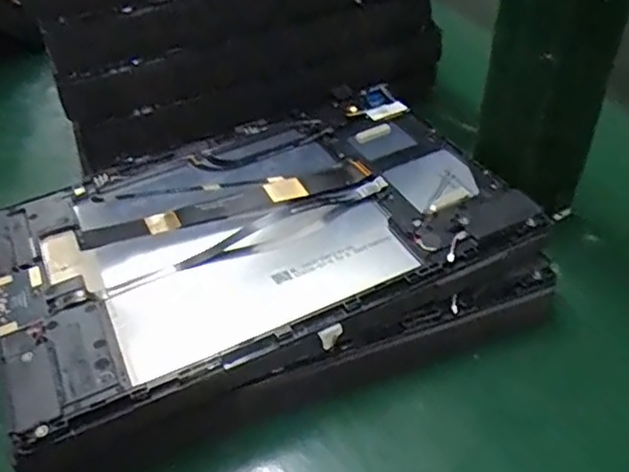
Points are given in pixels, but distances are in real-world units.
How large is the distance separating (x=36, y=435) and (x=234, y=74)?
0.803ft

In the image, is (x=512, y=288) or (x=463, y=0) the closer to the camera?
(x=512, y=288)

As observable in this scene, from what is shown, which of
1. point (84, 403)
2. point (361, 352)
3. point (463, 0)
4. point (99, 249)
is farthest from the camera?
point (463, 0)

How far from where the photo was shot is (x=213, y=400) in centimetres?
24.8

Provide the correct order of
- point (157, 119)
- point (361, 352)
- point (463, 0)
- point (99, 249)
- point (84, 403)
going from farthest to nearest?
1. point (463, 0)
2. point (157, 119)
3. point (99, 249)
4. point (361, 352)
5. point (84, 403)

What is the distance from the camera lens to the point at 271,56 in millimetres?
389

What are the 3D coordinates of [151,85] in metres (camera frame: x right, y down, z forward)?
(-0.098, -0.090, 0.369)

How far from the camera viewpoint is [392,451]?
255 millimetres

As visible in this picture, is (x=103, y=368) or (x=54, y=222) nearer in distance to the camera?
(x=103, y=368)

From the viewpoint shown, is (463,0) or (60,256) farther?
(463,0)

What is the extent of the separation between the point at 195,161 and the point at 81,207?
0.066 meters

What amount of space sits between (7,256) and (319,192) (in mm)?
151

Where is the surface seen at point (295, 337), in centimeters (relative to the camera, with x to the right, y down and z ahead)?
(-0.8, 4.1, 25.0)

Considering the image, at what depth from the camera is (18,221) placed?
30.9 cm

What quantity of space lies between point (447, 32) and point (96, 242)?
0.918 feet

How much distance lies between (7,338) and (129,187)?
4.24 inches

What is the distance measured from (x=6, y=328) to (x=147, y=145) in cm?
16.1

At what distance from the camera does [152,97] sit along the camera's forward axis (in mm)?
373

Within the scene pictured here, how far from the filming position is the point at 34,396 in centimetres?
23.1

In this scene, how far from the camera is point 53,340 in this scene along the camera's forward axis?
9.86 inches

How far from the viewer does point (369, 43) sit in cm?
41.3

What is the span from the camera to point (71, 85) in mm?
361

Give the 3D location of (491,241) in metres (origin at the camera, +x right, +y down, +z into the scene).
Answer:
(0.079, 0.002, 0.278)
